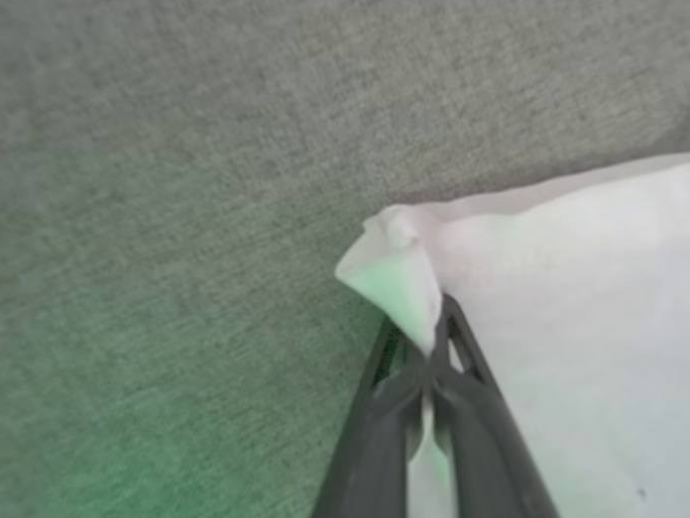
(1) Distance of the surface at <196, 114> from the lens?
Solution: Roughly 10.7 cm from the viewpoint.
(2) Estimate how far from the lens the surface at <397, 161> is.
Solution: Looks like 11.2 cm.
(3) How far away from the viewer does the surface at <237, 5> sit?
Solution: The camera is 10.6 cm from the surface at <237, 5>.
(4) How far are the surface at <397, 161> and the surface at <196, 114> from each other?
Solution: It's about 4.3 cm.
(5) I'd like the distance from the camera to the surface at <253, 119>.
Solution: 10.9 cm or so.
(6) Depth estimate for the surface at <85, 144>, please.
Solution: 10.7 cm from the camera.
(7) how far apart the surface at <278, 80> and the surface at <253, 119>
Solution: Approximately 1.0 cm.
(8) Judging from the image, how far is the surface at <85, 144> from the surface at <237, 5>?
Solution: ~4.2 cm
